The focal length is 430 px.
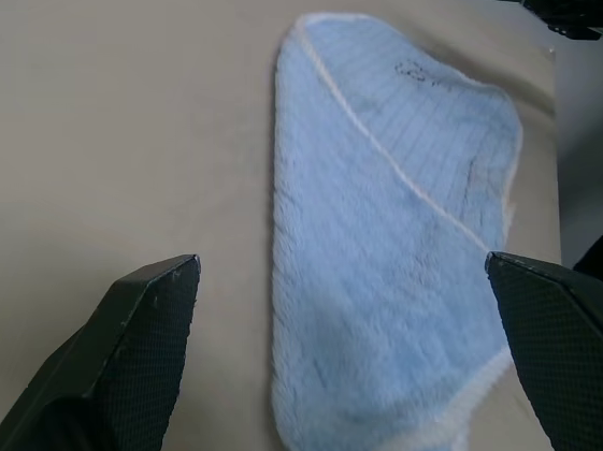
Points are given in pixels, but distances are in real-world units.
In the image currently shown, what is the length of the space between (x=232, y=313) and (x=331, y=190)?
0.293 feet

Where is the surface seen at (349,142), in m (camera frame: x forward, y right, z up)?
(0.253, 0.029, 0.049)

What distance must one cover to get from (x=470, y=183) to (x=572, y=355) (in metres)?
0.238

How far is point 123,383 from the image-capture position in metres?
0.062

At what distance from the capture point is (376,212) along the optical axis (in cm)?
22.1

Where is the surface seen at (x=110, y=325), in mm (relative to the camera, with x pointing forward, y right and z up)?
(65, -30, -16)

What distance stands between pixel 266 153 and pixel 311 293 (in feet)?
0.278

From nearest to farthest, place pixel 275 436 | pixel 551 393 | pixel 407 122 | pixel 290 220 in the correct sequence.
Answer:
pixel 551 393 → pixel 275 436 → pixel 290 220 → pixel 407 122

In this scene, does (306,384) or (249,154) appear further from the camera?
(249,154)

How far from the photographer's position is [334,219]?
0.202 metres

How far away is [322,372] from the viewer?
0.150 metres

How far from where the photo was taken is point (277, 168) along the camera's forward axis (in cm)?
21.0

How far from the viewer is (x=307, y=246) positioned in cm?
18.3

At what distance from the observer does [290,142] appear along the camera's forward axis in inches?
8.94

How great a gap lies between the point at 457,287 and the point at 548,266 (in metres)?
0.134

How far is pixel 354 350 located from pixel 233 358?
0.048 metres

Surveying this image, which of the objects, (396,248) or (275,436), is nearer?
(275,436)

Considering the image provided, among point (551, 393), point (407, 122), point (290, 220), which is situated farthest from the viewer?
point (407, 122)

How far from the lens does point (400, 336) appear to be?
0.176 m

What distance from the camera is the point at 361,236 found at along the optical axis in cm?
20.3

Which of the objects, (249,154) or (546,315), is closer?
(546,315)

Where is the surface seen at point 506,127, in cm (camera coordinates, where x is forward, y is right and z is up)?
(38.2, 18.6, 8.9)
